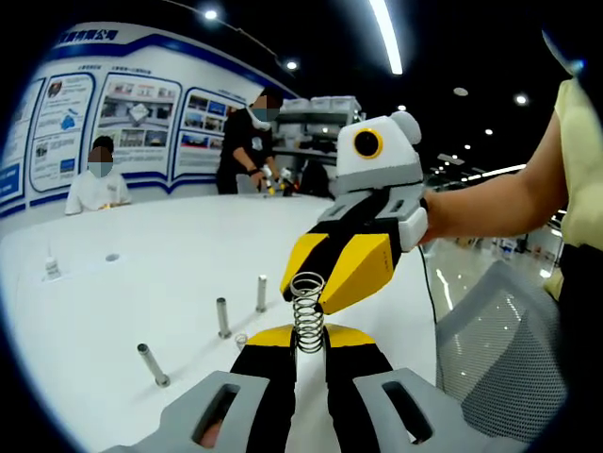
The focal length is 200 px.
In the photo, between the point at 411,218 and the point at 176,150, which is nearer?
the point at 411,218

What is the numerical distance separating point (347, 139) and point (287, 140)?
2706 millimetres

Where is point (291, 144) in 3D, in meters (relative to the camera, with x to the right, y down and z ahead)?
(-0.186, -1.170, 2.525)

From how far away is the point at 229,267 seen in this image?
0.383 meters

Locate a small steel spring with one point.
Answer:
(308, 316)

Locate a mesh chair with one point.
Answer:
(489, 358)

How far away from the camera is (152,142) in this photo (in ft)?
4.786

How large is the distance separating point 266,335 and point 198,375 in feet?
0.494

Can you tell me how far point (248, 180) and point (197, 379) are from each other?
1416mm

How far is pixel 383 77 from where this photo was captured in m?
2.553

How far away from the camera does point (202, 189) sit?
2255 millimetres

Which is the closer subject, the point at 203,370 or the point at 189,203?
the point at 203,370

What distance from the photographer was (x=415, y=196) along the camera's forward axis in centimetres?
13.2

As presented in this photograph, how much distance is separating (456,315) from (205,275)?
45.6 cm

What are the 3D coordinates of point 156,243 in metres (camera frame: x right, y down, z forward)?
(-0.382, 0.030, 0.411)

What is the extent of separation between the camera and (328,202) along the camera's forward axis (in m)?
1.598

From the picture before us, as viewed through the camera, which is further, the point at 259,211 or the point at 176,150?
the point at 176,150

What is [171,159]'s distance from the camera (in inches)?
68.61

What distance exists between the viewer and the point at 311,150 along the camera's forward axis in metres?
2.263
